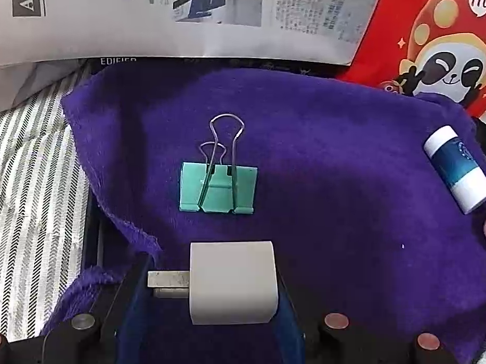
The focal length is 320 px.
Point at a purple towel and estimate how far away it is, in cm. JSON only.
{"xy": [343, 183], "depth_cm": 20.8}
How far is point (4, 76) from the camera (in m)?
0.175
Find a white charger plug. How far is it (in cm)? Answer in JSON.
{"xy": [232, 289], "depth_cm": 9.6}
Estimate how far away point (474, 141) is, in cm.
23.1
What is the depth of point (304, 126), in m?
0.228
